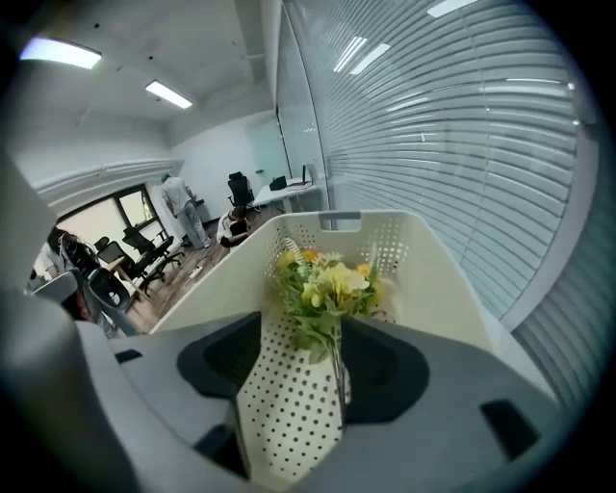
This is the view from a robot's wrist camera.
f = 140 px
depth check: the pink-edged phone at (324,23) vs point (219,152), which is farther not in the image
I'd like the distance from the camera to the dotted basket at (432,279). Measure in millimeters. 121
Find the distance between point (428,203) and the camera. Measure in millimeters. 279
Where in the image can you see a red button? not in view
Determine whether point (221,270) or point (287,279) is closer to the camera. point (221,270)
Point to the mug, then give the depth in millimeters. mug not found
